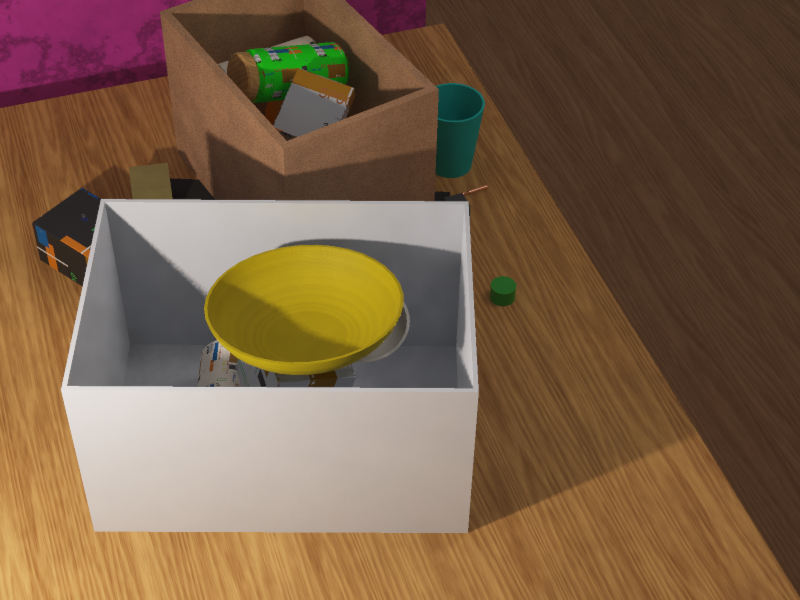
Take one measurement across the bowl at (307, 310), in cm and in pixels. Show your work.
True size ≈ 19.4 cm
Endpoints: (204, 310), (401, 310)
Size in pixels = 401 − 204 = 197 px
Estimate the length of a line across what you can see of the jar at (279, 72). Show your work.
True size ≈ 14.3 cm
Endpoints: (230, 78), (348, 66)
Size in pixels = √((348 − 230)² + (78 − 66)²) = 119 px
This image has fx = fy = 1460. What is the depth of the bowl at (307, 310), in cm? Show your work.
Distance from the camera = focal length × true size ÷ size in pixels = 1460 × 19.4 ÷ 197 = 143.8 cm
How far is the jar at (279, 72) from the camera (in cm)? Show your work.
Distance from the camera = focal length × true size ÷ size in pixels = 1460 × 14.3 ÷ 119 = 175.4 cm
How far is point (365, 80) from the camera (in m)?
1.780
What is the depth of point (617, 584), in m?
1.452
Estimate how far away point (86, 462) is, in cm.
140.8
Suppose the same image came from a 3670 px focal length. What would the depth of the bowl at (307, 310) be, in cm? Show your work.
Distance from the camera = focal length × true size ÷ size in pixels = 3670 × 19.4 ÷ 197 = 361.4 cm
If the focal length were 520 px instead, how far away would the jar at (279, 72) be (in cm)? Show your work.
Distance from the camera = focal length × true size ÷ size in pixels = 520 × 14.3 ÷ 119 = 62.5 cm
